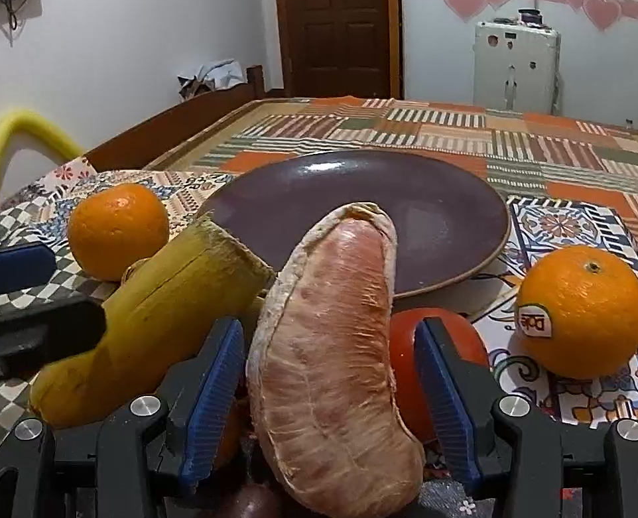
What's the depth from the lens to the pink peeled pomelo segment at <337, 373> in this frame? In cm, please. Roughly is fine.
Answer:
11 centimetres
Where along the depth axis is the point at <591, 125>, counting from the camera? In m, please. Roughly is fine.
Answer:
1.05 metres
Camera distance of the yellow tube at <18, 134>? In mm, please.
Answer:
1056 millimetres
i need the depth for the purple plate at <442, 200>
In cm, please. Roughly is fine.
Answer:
27 centimetres
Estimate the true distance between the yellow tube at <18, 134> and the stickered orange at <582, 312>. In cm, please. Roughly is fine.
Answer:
150 centimetres
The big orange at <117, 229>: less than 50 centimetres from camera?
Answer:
Yes
